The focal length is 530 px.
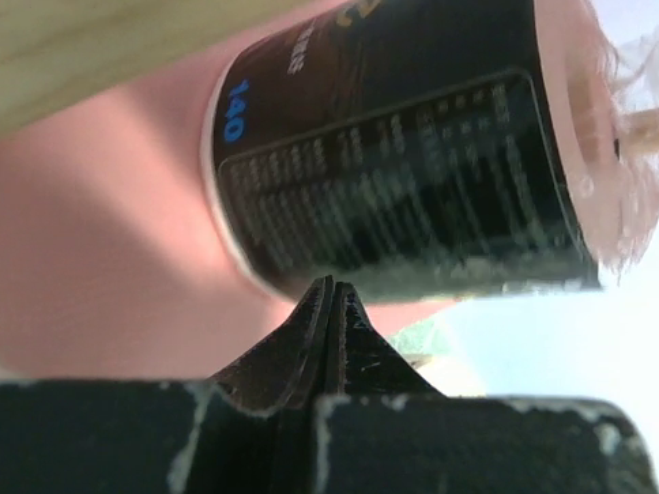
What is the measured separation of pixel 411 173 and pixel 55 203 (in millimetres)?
83

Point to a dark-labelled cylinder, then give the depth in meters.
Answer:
(400, 172), 0.123 meters

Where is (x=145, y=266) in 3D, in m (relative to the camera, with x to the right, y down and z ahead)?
(-0.050, 0.005, 0.146)

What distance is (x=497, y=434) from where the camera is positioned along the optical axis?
0.105ft

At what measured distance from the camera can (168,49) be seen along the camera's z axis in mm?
68

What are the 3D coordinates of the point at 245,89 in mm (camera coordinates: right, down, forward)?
(-24, -46, 154)

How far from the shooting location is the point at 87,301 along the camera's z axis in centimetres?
13.2

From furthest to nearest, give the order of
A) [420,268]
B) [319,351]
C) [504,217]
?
[420,268] > [504,217] > [319,351]

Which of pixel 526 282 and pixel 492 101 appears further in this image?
pixel 526 282

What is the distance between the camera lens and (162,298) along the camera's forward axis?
151mm

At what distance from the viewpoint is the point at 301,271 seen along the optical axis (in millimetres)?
160

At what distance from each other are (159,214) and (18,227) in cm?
3.8

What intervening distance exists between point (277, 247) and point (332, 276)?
1.9 cm

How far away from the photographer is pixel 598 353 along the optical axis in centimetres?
67.3

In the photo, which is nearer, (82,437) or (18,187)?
(82,437)

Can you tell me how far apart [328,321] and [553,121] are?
61 mm

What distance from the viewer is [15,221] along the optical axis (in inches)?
4.70

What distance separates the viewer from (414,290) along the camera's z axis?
153 millimetres
